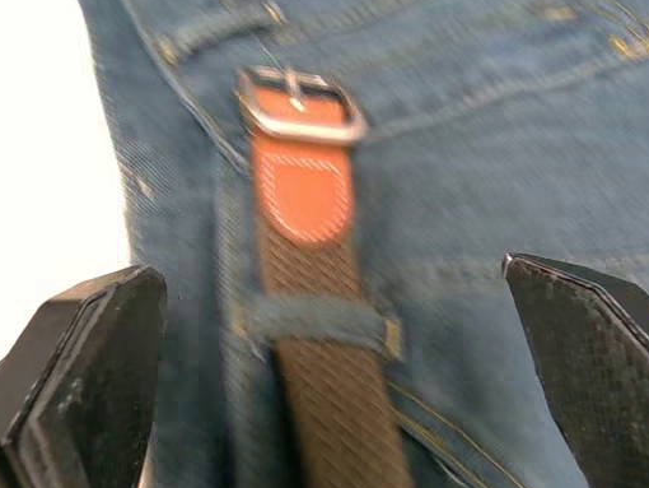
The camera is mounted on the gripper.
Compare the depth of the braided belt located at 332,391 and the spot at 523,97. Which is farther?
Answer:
spot at 523,97
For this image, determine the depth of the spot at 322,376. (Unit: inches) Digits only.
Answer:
4.3
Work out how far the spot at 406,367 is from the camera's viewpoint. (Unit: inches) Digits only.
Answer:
5.0
